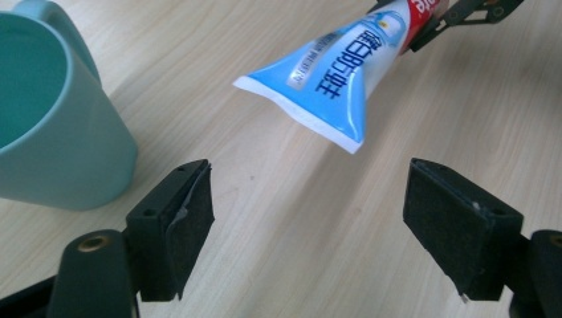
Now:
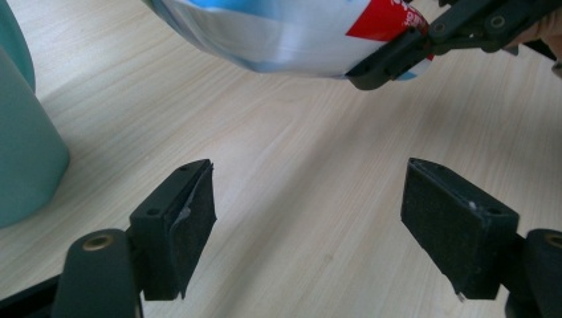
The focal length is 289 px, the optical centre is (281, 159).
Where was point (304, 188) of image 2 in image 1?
[330, 154]
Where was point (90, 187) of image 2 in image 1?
[157, 169]
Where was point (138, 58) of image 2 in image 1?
[174, 53]
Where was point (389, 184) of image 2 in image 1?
[406, 144]
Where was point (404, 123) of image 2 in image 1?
[421, 85]
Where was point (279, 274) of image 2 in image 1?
[314, 227]
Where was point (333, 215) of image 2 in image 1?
[357, 175]
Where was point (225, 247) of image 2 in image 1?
[270, 208]
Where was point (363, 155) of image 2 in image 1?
[382, 120]
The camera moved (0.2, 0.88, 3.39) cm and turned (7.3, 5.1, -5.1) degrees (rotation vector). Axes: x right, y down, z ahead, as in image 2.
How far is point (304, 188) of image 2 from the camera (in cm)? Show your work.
In image 1: (330, 154)
Lens distortion: small
Without the rotation = (330, 154) rotated by (-7.3, -5.1, 5.1) degrees = (303, 194)
Parallax in y = 194 - 188 = 6 px, too small to triangulate
Estimated depth ≈ 20.9 cm
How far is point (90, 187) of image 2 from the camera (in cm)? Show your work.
In image 1: (157, 169)
Lens distortion: small
Without the rotation = (157, 169) rotated by (-7.3, -5.1, 5.1) degrees = (122, 195)
Parallax in x = 122 - 90 = 32 px
Pixels from centre = 122 - 281 = -159 px
Depth = (focal length · move right - pixels from centre · move ahead) / parallax = (289 · 0.2 - (-159) · 3.39) / 32 = (57.8 - (-539.01)) / 32 = 596.81 / 32 = 18.7 cm
